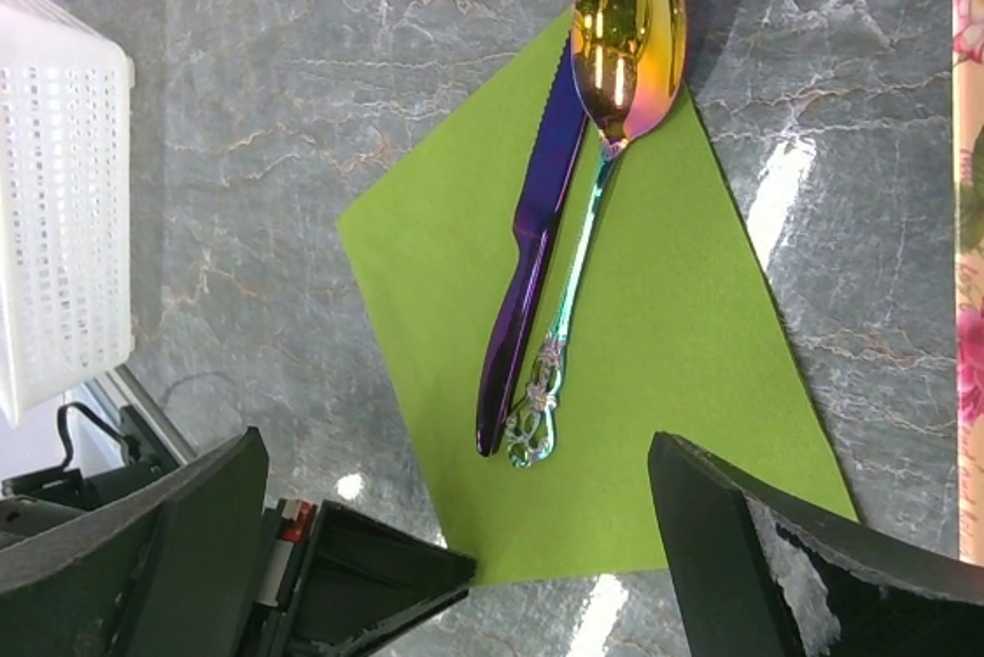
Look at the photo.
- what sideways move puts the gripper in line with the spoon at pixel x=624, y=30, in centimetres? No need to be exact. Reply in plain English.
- The horizontal offset in the image from the tool tip to the spoon at pixel x=624, y=30 is 5 centimetres right.
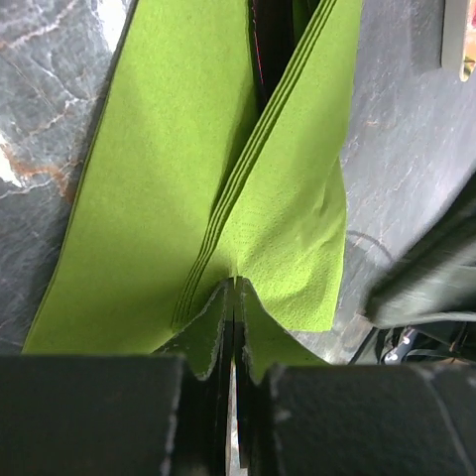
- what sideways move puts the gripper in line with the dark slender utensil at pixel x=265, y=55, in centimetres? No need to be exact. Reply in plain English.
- The horizontal offset in the image from the tool tip to the dark slender utensil at pixel x=265, y=55 is 1 centimetre right.
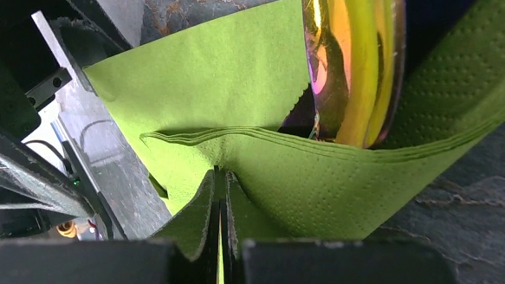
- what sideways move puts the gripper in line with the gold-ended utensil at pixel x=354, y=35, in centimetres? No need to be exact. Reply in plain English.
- The horizontal offset in the image from the tool tip to the gold-ended utensil at pixel x=354, y=35 is 3 centimetres right.
